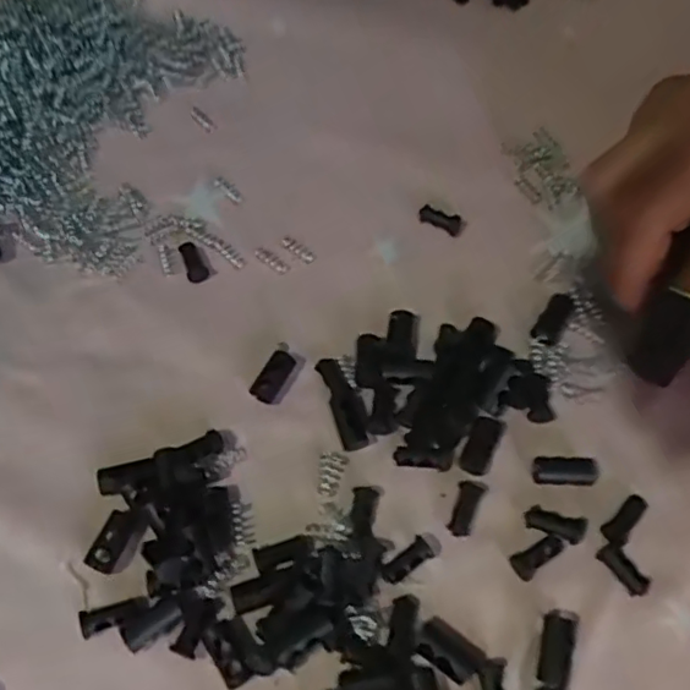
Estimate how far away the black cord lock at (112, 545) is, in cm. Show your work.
Edges: (137, 508), (100, 572)
True span ≈ 2.3 cm
Span in the image = √((137 - 100)² + (572 - 508)²) = 74 px
Focal length ≈ 690 px
Distance from the camera = focal length · true span / span in the image = 690 · 2.3 / 74 = 21.4 cm
